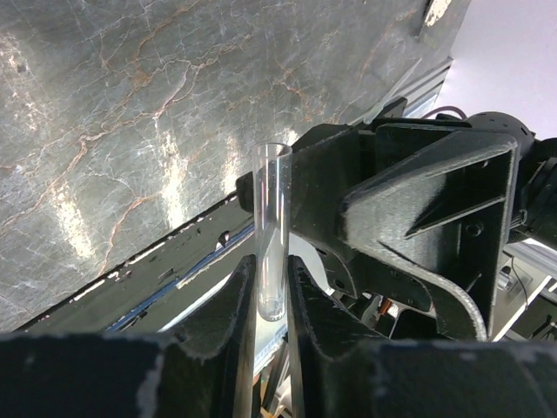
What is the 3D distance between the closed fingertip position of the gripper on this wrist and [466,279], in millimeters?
86

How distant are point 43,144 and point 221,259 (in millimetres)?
234

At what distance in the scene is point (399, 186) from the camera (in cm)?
12.2

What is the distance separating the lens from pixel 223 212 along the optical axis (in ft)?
1.172

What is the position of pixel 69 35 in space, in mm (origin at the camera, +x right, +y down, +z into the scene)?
(-96, -79, 170)

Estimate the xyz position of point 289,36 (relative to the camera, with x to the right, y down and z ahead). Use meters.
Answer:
(0.008, -0.136, 0.295)

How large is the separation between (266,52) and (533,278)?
0.923 metres

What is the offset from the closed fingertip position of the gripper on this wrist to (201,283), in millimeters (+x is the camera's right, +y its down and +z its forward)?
(-77, 58, 241)

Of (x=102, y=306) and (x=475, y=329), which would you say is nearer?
(x=475, y=329)

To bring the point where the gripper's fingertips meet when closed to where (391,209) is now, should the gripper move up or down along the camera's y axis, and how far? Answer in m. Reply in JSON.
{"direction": "up", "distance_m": 0.019}

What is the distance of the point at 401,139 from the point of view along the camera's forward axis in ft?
0.568

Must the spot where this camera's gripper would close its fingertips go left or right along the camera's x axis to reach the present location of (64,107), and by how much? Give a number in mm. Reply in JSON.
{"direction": "left", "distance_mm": 104}

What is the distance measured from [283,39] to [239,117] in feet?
0.226

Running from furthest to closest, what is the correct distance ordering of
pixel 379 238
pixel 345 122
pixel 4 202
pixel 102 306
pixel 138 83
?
pixel 345 122 → pixel 102 306 → pixel 138 83 → pixel 4 202 → pixel 379 238

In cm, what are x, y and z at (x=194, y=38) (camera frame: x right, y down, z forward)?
(-5.1, -10.2, 22.6)

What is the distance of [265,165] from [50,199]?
0.148 metres

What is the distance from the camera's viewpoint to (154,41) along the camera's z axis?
0.675ft

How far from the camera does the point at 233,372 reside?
64 mm

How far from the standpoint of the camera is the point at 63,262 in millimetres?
239

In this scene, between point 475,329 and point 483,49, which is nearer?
point 475,329

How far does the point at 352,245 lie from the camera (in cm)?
11.5

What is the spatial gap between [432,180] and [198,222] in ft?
0.774

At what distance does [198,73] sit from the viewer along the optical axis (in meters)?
0.243

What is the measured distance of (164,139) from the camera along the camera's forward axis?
0.821 ft

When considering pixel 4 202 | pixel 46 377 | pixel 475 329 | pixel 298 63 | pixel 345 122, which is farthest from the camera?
pixel 345 122

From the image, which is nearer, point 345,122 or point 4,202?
point 4,202

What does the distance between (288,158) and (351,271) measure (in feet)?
0.329
